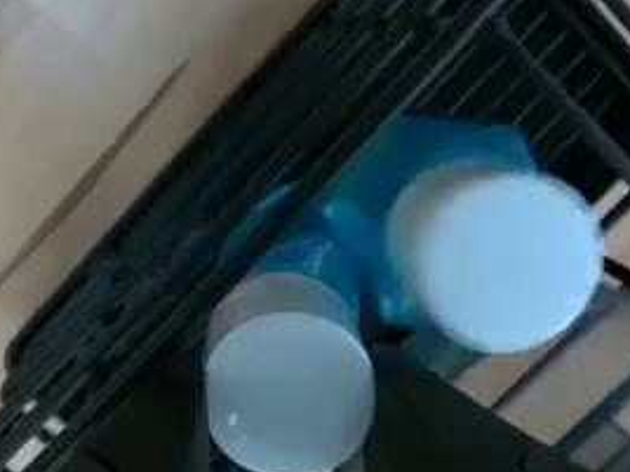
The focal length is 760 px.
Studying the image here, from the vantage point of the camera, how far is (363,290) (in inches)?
4.59

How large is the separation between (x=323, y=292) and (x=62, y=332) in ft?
0.331

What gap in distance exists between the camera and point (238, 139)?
0.175 m

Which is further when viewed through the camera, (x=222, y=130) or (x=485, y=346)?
(x=222, y=130)

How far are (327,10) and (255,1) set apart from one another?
18 mm

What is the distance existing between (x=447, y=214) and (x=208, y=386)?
0.037 meters

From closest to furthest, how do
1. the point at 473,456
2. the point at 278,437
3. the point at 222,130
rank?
the point at 473,456, the point at 278,437, the point at 222,130

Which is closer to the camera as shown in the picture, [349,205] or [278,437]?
[278,437]

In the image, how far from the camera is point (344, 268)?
0.116 m

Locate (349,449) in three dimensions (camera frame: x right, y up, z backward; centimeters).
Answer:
(0.4, -2.7, -9.7)

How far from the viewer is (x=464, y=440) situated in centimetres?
7.8

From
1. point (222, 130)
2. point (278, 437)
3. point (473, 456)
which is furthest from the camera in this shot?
point (222, 130)

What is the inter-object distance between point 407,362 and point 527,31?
0.119 meters

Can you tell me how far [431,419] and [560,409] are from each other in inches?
1.91

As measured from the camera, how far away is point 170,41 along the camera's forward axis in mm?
181

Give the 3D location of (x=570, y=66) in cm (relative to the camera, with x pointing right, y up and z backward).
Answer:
(6.2, 4.1, -19.7)

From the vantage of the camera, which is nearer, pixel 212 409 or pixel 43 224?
pixel 212 409

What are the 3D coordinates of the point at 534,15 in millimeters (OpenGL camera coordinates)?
(52, 53, -192)

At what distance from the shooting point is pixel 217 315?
0.328 ft

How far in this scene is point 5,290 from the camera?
0.190 meters

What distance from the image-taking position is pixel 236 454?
3.76 inches

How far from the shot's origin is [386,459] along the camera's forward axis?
89 mm

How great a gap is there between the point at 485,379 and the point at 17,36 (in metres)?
0.129
